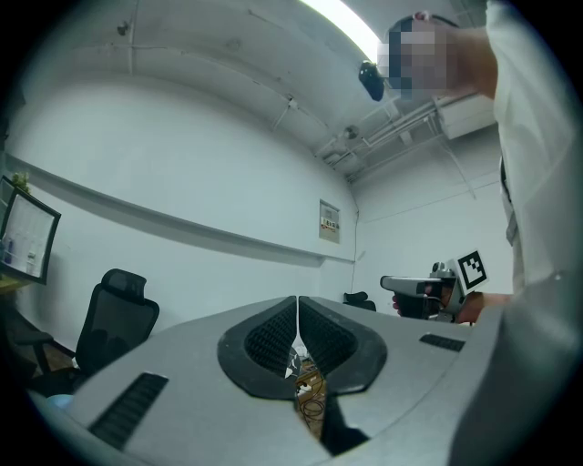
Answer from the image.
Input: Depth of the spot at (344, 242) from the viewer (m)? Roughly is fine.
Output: 1.95 m.
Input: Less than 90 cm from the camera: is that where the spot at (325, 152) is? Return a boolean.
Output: False
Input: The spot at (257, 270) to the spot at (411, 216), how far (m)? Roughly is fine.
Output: 2.09 m.
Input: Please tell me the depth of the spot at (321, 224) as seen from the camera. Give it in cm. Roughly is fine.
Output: 177 cm.
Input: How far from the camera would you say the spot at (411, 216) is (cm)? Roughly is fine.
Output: 155 cm.
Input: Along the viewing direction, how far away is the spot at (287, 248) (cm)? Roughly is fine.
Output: 142 cm.
